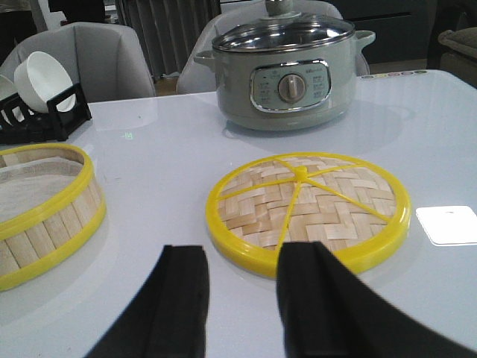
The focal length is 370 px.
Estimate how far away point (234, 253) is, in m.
0.350
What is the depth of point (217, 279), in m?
0.344
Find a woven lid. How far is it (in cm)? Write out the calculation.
Location: (337, 201)
Endpoints: (207, 218), (409, 208)
Apparent span = √((409 − 207)² + (218 − 208)²) = 202 px
True span ≈ 20.6 cm
Depth = focal length × true span / apparent span = 370 × 20.6 / 202 = 37.7 cm
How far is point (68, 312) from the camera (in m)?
0.331
